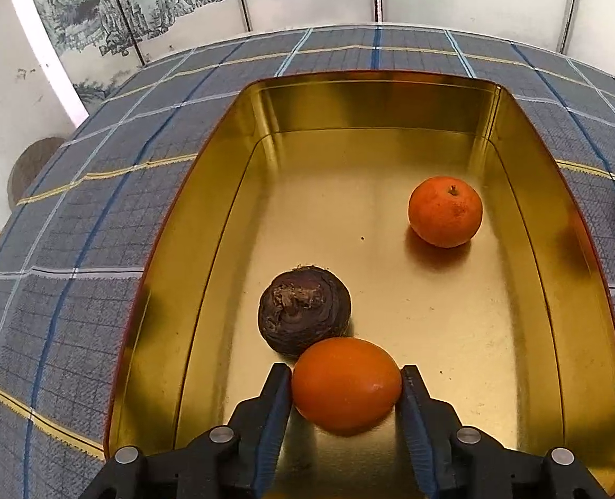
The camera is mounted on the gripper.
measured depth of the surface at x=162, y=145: 27.1 cm
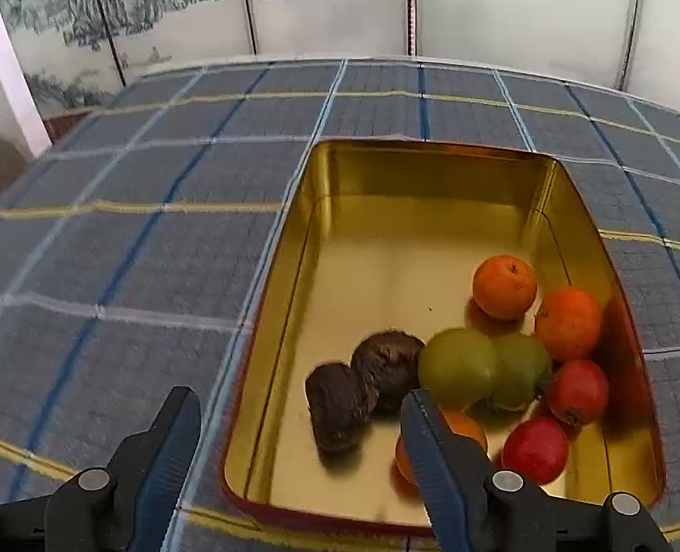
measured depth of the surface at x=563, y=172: 25.2 cm
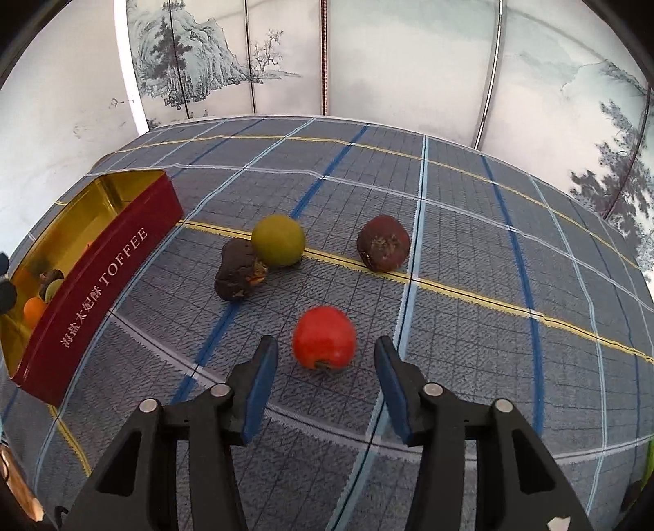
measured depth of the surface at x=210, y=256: 18.0 cm
